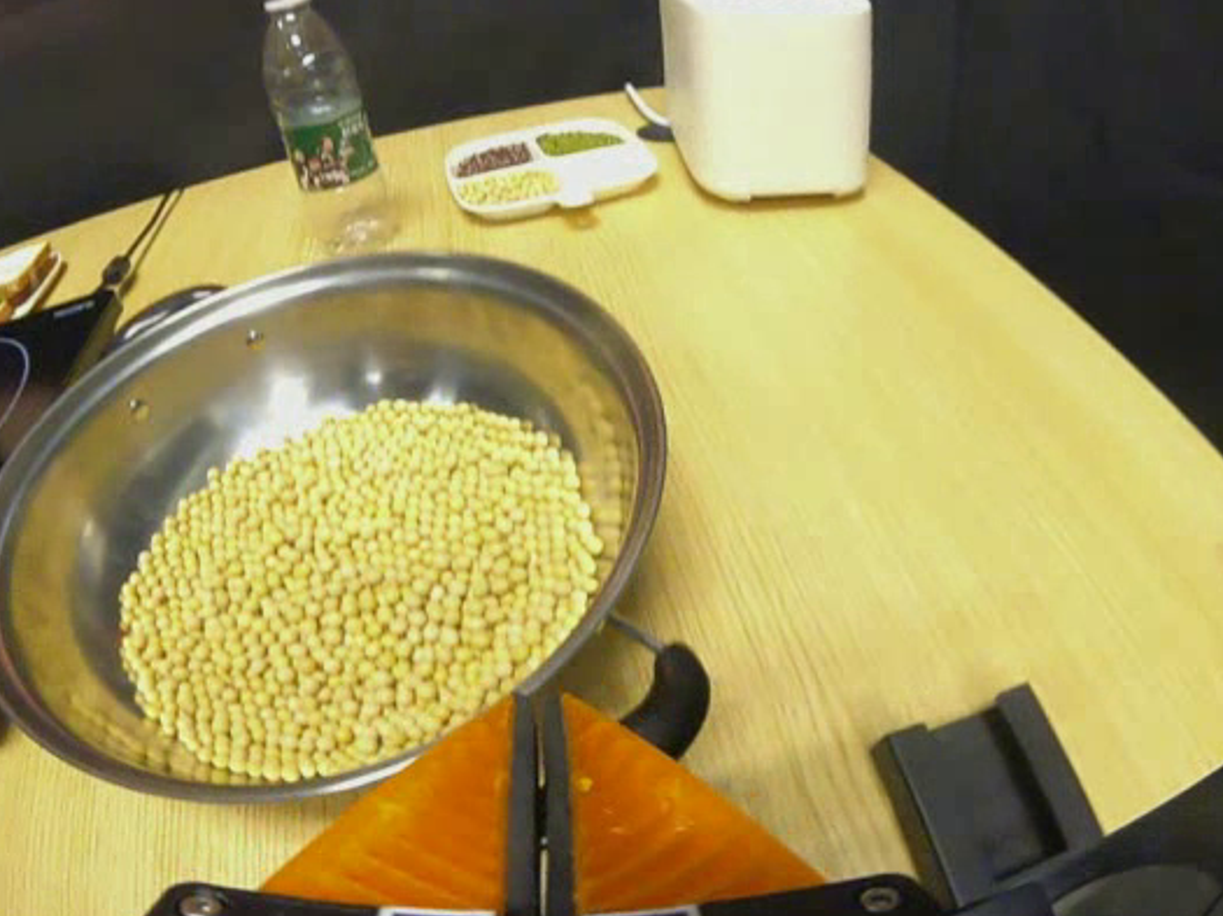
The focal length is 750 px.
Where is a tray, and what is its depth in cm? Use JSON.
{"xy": [548, 164], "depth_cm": 54.8}
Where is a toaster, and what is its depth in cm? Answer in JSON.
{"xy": [765, 80], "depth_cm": 40.9}
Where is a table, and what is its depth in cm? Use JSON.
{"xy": [970, 462], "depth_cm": 27.6}
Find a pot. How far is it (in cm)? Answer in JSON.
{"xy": [313, 520], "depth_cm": 28.2}
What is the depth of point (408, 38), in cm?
72.6
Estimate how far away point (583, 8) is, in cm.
73.0
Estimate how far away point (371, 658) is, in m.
0.23
